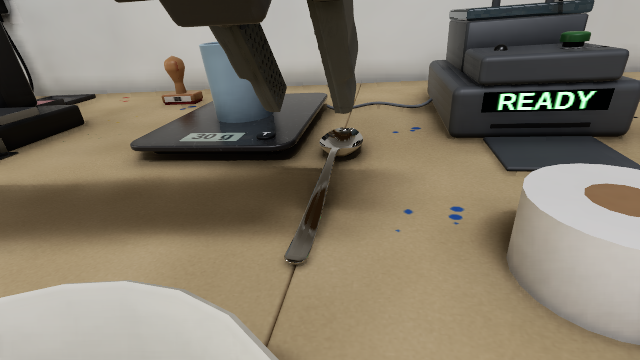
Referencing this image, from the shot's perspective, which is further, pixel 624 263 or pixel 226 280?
pixel 226 280

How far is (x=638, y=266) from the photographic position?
106 mm

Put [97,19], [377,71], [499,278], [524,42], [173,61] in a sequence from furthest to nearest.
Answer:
1. [97,19]
2. [377,71]
3. [173,61]
4. [524,42]
5. [499,278]

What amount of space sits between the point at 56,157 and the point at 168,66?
23.8 cm

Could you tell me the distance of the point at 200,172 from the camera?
28.6cm

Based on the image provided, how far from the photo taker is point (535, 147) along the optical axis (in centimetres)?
27.2

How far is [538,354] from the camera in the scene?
116mm

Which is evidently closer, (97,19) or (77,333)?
(77,333)

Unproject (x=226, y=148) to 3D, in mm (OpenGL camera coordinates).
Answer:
(-84, 28, -290)

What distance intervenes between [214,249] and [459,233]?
139 millimetres

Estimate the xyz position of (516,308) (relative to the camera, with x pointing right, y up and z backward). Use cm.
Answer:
(8.2, -5.3, -13.4)

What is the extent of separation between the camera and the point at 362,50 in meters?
0.586

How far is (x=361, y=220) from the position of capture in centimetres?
20.1

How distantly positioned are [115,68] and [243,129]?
539 mm

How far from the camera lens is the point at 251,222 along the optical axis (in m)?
0.208

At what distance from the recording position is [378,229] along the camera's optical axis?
0.626 ft

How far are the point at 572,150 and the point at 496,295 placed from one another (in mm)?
189

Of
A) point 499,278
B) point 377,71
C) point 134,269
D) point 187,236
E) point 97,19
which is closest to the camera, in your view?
point 499,278

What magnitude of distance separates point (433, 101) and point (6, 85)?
1.832 feet

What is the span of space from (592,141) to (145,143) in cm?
40.2

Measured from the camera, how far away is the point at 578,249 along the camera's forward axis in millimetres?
116

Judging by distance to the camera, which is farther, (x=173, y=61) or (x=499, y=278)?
(x=173, y=61)

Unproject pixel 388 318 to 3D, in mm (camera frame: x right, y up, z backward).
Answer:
(29, -58, -135)
